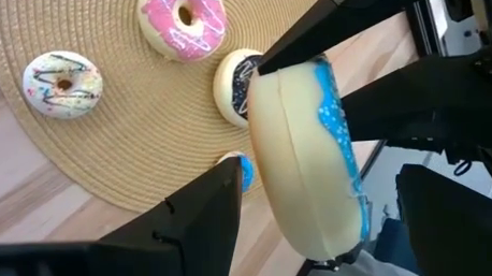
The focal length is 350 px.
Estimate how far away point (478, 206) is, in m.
0.07
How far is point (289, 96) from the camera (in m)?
0.11
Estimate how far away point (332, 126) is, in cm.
10.2
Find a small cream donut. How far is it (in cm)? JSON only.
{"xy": [60, 80], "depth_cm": 24.7}
